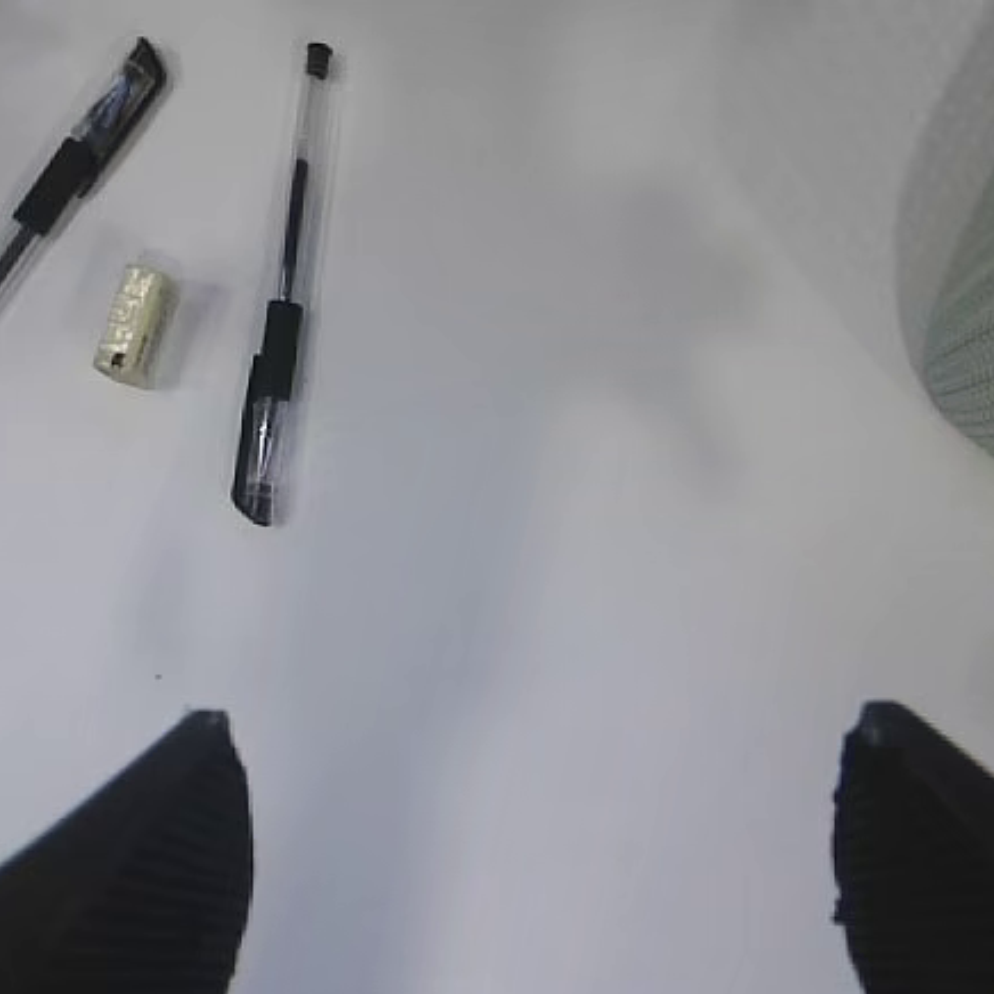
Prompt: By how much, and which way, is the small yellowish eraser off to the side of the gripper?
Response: 0.109 m left

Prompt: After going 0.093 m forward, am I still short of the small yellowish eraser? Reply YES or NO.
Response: YES

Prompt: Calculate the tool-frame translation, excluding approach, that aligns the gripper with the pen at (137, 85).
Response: 0.117 m left, 0.047 m up

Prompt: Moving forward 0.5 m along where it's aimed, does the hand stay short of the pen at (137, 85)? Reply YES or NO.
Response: NO

